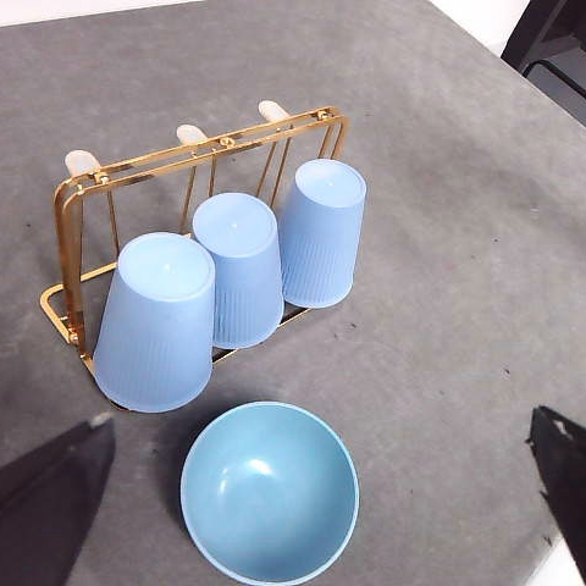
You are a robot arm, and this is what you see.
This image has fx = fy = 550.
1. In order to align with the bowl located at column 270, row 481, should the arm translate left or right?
Hmm, left.
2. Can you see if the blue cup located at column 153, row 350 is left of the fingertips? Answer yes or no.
Yes.
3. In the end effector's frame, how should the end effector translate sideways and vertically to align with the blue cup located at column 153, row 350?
You'd move 10.9 cm left and 8.6 cm down.
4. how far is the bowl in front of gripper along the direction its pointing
The bowl is 24.1 cm ahead.
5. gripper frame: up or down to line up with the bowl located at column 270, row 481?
Move down.
